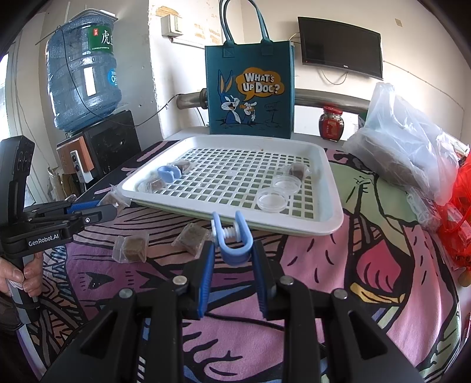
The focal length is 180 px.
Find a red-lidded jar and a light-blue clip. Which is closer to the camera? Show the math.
Red-lidded jar: at (331, 121), depth ≈ 44.3 cm
Light-blue clip: at (234, 257), depth ≈ 11.0 cm
Compare the depths: 11.0 < 44.3
Closer: light-blue clip
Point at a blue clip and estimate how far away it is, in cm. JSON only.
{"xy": [169, 173], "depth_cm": 27.7}
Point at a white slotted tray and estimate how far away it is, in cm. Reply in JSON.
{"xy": [232, 166], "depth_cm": 32.2}
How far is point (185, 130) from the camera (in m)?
0.630
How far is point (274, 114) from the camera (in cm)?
46.3
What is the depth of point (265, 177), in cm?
28.5
